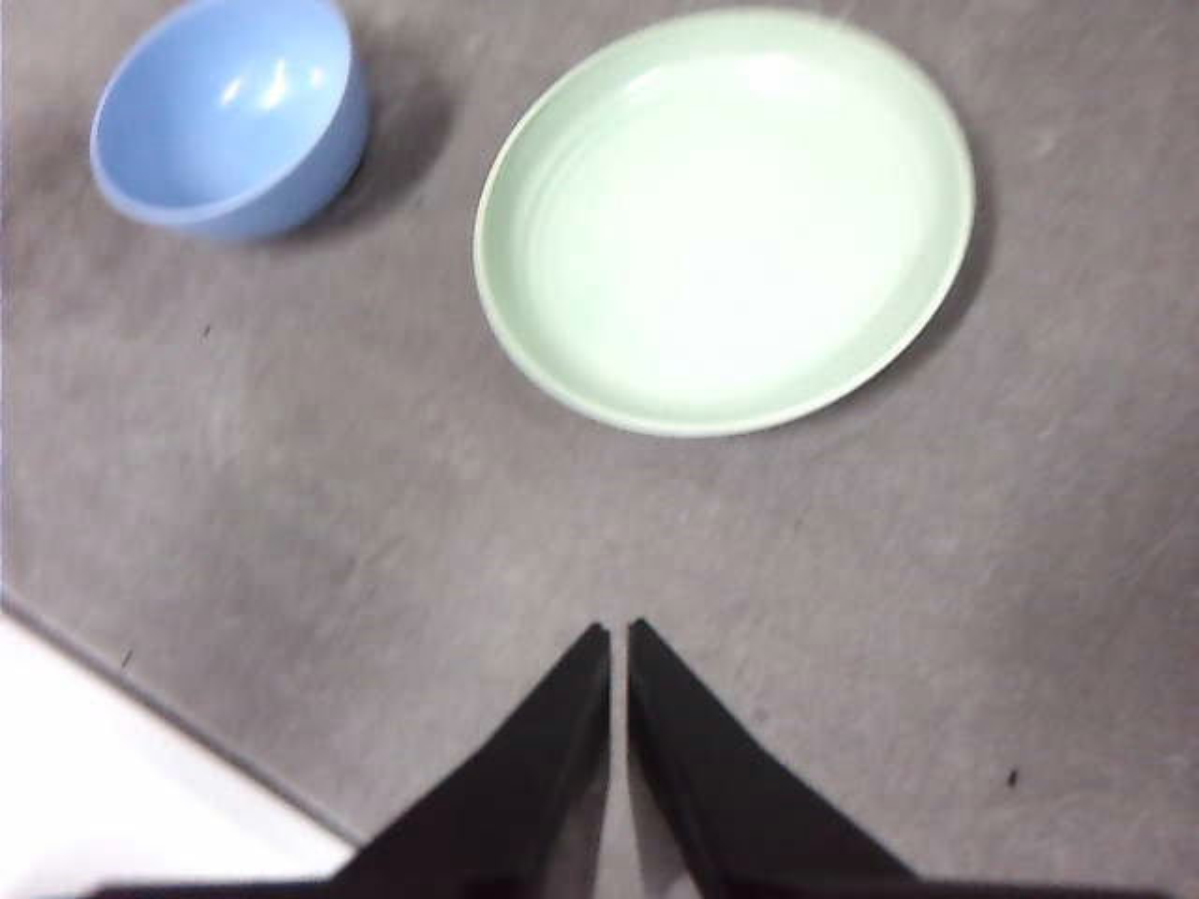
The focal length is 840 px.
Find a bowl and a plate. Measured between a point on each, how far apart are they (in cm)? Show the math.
Bowl: pixel (235, 111), depth ≈ 44.9 cm
Plate: pixel (725, 214), depth ≈ 36.6 cm
Difference across the image ≈ 26.1 cm
Depth difference = 44.9 - 36.6 = 8.3 cm
Distance = √(difference across the image² + depth difference²) = √(26.1² + 8.3²) = 27.4 cm
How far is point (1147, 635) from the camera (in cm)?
27.8
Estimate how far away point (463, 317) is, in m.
0.38
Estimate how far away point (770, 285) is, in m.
0.35
